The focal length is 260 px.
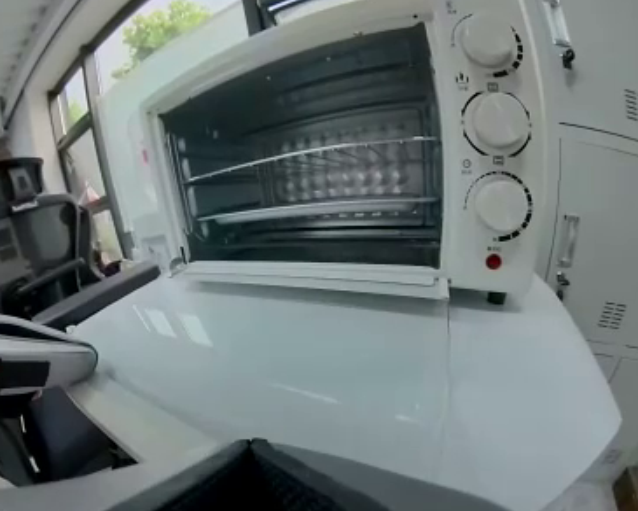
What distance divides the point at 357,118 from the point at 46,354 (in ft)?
1.653

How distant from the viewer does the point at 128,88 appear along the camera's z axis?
1.606 m

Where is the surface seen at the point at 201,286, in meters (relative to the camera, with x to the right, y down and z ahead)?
(-0.165, 0.040, 0.350)

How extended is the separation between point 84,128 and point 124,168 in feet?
2.451

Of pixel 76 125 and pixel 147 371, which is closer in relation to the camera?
pixel 147 371

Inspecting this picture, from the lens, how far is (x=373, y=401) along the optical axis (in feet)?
0.477

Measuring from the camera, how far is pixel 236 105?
33.7 centimetres

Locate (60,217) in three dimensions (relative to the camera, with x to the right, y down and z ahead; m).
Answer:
(-0.935, -0.195, 0.708)

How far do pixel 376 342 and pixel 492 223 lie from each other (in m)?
0.128

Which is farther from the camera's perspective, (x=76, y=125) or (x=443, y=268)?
(x=76, y=125)

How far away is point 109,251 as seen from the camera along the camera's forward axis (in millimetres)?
2312

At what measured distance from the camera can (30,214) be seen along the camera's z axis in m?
0.569

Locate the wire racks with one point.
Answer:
(308, 175)

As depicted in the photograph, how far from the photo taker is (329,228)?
0.337 metres

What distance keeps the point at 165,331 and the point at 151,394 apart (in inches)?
3.82

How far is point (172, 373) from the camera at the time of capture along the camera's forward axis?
6.45 inches

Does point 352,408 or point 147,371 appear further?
point 147,371

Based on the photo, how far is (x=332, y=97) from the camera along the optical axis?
350mm
